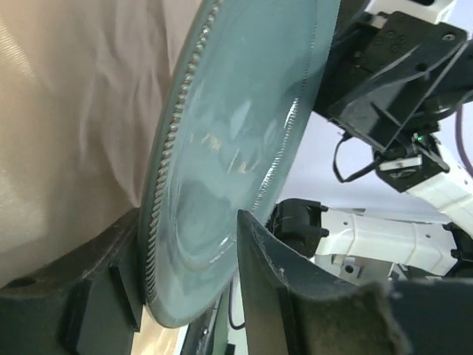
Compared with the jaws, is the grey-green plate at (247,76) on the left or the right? right
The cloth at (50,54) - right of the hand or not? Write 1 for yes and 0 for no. 0
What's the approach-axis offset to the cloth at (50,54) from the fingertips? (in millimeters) 11 mm
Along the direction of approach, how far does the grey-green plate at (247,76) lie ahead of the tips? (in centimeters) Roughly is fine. 7 cm
